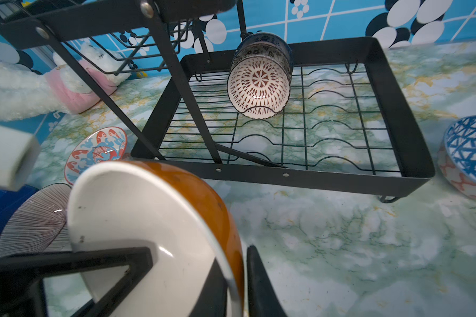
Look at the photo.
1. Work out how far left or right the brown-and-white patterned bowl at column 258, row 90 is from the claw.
right by 4.8 cm
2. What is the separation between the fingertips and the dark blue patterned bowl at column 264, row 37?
approx. 33.4 cm
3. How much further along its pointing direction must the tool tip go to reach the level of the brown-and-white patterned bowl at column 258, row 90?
approx. 29.6 cm
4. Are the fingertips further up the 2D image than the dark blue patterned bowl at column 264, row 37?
no
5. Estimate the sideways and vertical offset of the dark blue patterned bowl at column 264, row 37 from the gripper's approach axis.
right by 5.5 cm / up by 12.2 cm
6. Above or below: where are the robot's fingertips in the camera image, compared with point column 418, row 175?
below
